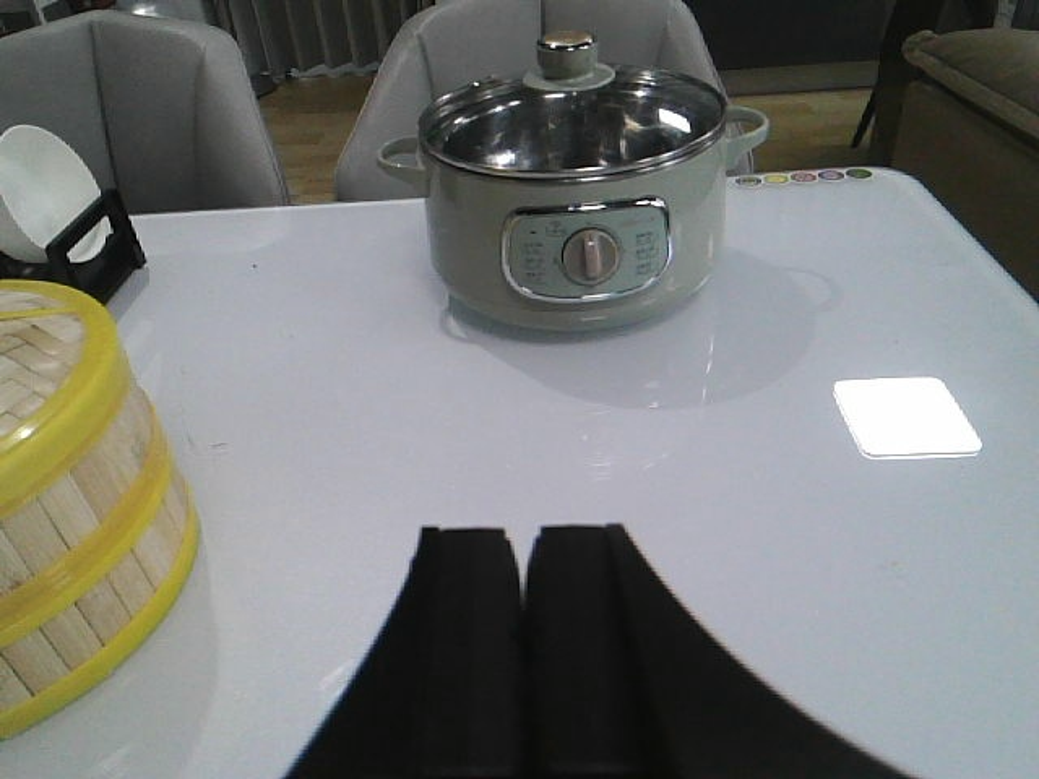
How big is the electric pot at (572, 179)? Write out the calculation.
True size ≈ 24.7 cm
Edges: (419, 126), (717, 249)
Size in pixels = √((717 − 419)² + (249 − 126)²) = 322 px
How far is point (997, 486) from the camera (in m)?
0.470
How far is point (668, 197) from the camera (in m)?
0.553
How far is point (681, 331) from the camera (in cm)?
62.3
